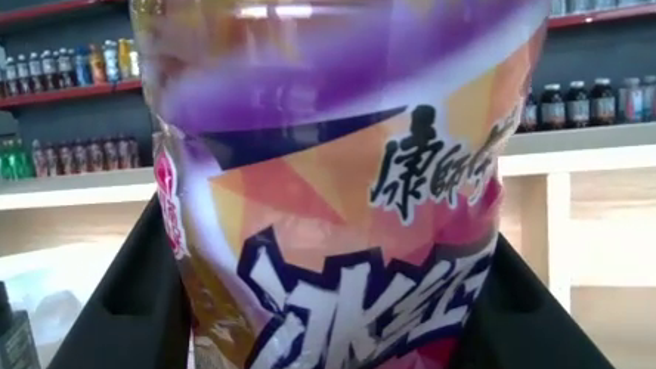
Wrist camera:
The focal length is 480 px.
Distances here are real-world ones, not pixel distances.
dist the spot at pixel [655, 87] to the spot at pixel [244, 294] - 213.8 cm
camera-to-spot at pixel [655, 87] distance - 184.1 cm
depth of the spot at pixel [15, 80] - 204.0 cm
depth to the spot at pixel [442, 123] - 6.4 cm
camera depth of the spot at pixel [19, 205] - 54.3 cm
